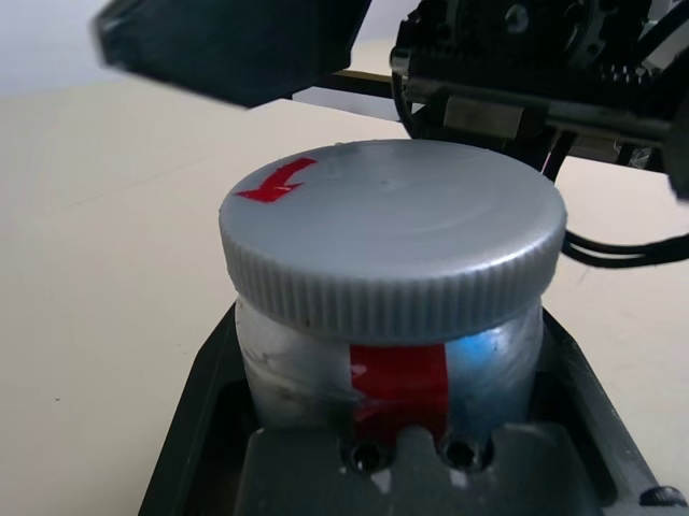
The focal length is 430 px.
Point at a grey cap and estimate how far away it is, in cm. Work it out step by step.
Pixel: (393, 241)
Endpoints: (224, 248), (563, 235)
Size in pixels = sqrt((563 - 224)^2 + (248 - 235)^2) = 339 px
True size ≈ 5.7 cm
Depth = focal length * true size / size in pixels = 430 * 5.7 / 339 = 7.2 cm
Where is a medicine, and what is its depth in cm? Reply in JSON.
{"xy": [391, 263], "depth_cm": 6.2}
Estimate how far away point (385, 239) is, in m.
0.067
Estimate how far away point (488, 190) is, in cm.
7.9
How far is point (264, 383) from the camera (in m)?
0.078
